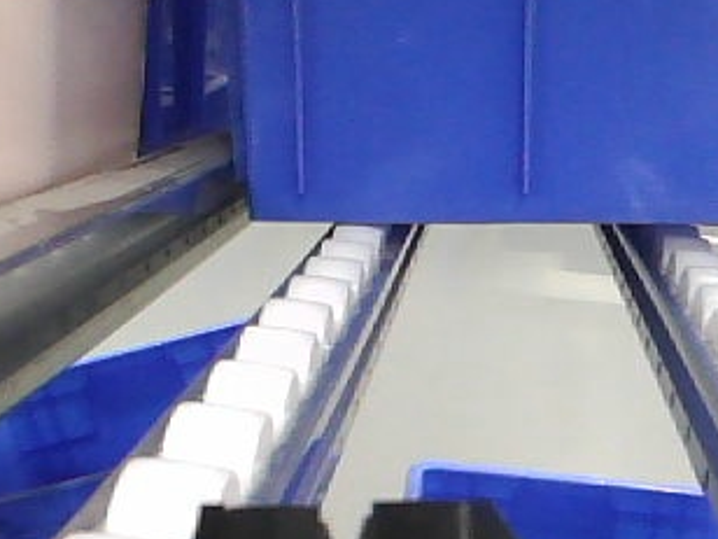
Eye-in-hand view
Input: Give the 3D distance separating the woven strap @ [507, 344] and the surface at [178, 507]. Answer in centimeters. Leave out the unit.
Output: No woven strap in view
Input: Please tell me the depth of the surface at [54, 232] as seen from the camera. Answer in centimeters. Leave out the unit.
Output: 35.2
Input: Locate a large blue bin and estimate the distance from the camera (centimeters).
Output: [642, 3], 48.4 centimetres
